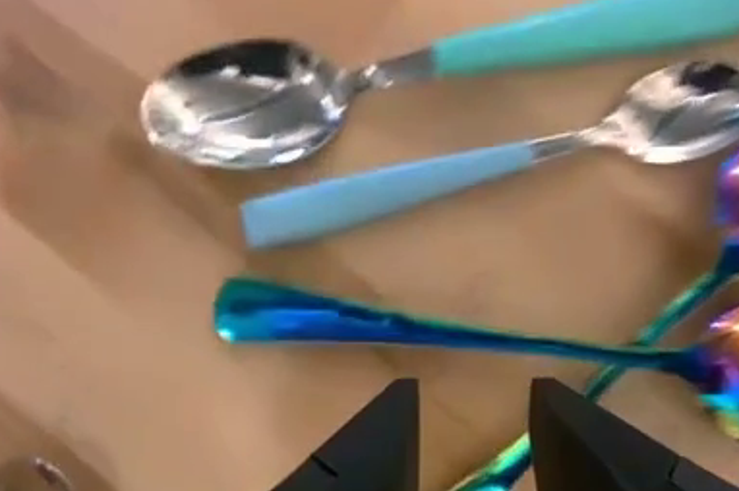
### If detections are sorted by top-left-origin y in ascending order, which comes first, the pale blue handle at pixel (490,161) or the teal-green handle at pixel (451,66)?
the teal-green handle

### Moving the pale blue handle at pixel (490,161) the greatest distance sideways to touch a side border, which border, right or left, would it touch?
left

